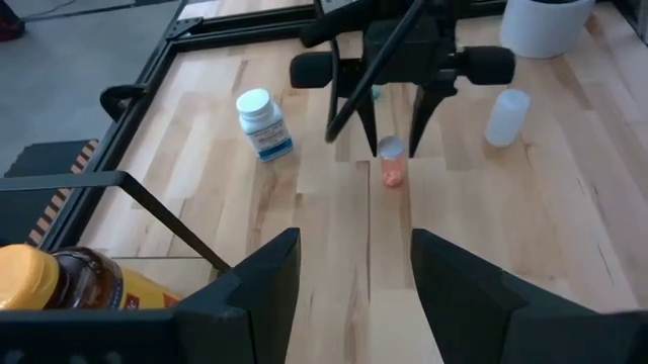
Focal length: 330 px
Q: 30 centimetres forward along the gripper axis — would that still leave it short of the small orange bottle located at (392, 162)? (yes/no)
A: No.
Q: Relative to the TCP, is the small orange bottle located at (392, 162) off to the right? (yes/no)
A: Yes.
